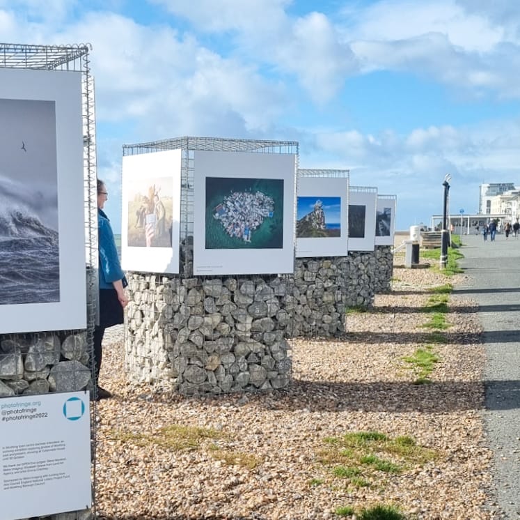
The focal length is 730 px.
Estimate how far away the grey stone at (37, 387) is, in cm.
482.4
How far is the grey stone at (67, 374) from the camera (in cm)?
487.1
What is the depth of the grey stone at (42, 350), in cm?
483.6
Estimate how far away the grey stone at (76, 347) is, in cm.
493.0
